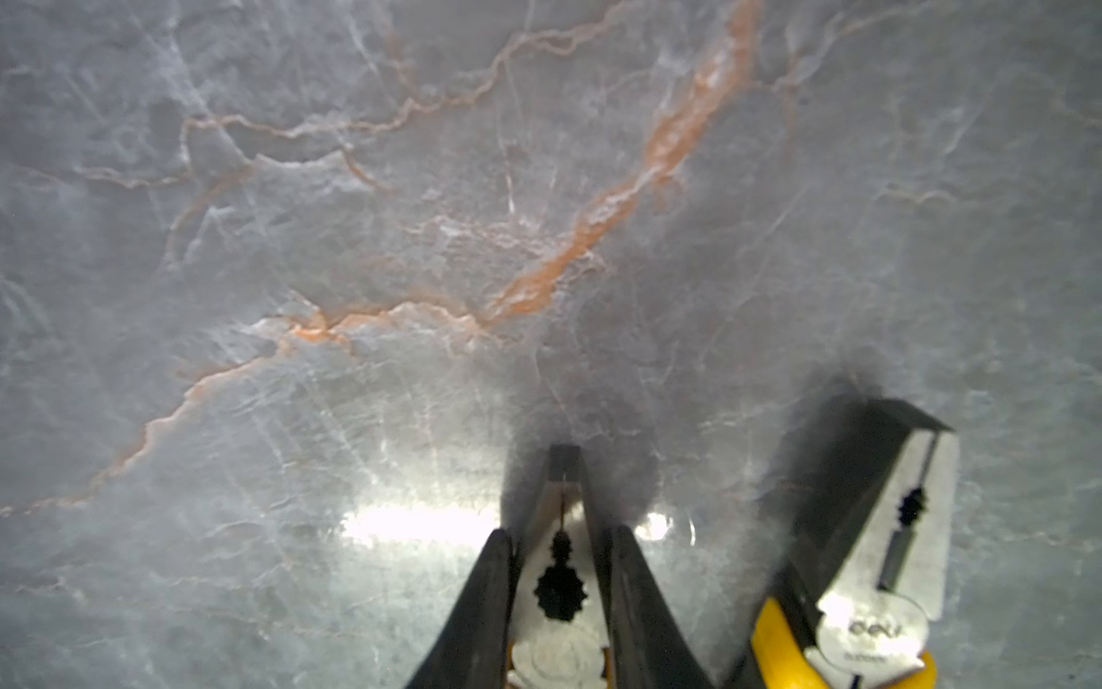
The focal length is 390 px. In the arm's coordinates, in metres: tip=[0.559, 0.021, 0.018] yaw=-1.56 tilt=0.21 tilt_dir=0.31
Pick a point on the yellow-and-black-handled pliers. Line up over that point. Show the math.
Yellow-and-black-handled pliers: pixel (558, 573)
Where the gripper would land: (556, 554)
Error right in the picture: about 0.001 m
Error up in the picture: about 0.006 m (measured parallel to the ground, though from here the point appears below the landing spot)
Picture right, in the arm's axes = (cos(yaw), sin(yaw)) = (cos(-1.56), sin(-1.56)) = (0.011, -1.000)
Picture up, in the arm's axes = (-sin(yaw), cos(yaw)) = (1.000, 0.011)
Move = error right * picture right + error up * picture up = 0.001 * (0.011, -1.000) + 0.006 * (1.000, 0.011) = (0.006, -0.001) m
New position = tip + move = (0.559, 0.021) + (0.006, -0.001) = (0.565, 0.020) m
Length of the move = sqrt(0.006^2 + (-0.001)^2) = 0.006 m
Lined up already (within 0.02 m)? 0.006 < 0.02, so yes
